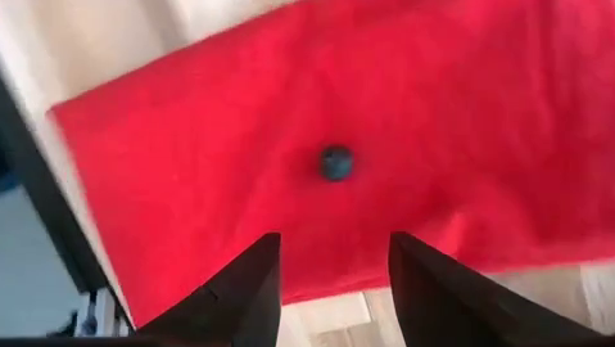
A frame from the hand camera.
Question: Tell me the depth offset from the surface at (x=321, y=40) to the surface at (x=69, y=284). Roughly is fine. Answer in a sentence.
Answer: The additional distance from the camera to the surface at (x=69, y=284), beyond the surface at (x=321, y=40), is 6 cm.

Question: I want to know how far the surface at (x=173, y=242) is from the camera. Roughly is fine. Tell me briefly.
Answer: The surface at (x=173, y=242) sits 20 cm from the camera.

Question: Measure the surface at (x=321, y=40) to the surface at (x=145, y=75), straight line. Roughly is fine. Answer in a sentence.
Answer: The real-world distance between the surface at (x=321, y=40) and the surface at (x=145, y=75) is approximately 8 cm.

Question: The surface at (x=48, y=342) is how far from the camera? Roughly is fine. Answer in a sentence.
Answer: The distance between the lens and the surface at (x=48, y=342) is 4 cm.

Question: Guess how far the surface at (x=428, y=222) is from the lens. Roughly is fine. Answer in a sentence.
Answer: The estimated depth of the surface at (x=428, y=222) from the camera is 17 cm.

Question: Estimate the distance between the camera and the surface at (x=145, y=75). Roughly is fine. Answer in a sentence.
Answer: The z-distance from the camera to the surface at (x=145, y=75) is 18 cm.

